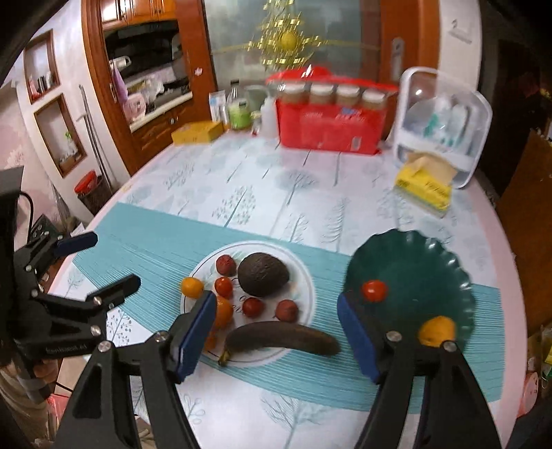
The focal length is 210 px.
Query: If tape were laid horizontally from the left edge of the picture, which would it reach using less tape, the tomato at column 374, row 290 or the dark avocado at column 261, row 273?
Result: the dark avocado
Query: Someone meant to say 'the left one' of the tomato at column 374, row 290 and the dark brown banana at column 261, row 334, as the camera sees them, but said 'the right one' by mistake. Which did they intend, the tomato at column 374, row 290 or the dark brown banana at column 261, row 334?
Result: the dark brown banana
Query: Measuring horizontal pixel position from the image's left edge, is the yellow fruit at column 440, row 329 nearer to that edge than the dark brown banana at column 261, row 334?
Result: no
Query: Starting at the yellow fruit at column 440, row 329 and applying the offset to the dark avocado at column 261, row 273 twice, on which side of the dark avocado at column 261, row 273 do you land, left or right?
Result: left
